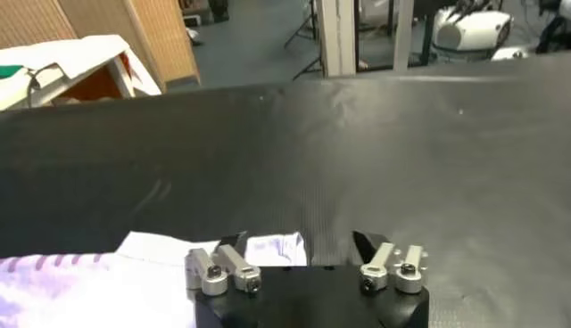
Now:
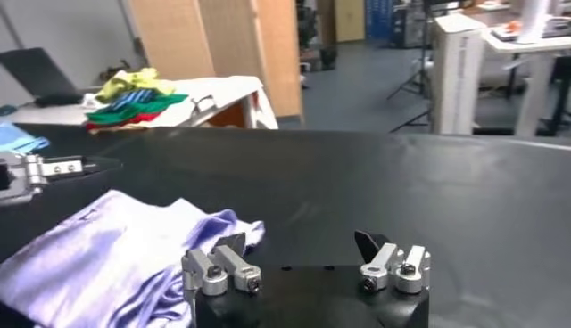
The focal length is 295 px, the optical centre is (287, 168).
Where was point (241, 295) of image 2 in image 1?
on the gripper
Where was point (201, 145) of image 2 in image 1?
[34, 131]
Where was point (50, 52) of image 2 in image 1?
out of view
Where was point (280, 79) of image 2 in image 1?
[163, 36]
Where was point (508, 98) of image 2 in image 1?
[389, 36]
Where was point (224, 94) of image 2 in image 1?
[77, 61]
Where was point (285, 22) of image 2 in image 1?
out of view
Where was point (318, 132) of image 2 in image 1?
[182, 94]
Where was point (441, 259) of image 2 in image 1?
[299, 220]
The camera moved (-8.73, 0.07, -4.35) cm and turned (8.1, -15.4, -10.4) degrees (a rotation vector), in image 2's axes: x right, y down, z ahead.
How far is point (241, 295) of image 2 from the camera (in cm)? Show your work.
Same point in image 1: it moves with the camera, so can't triangulate
Estimated depth: about 14.1 cm
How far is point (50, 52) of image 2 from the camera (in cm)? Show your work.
Same point in image 1: out of view, so can't triangulate
Estimated depth: about 301.8 cm
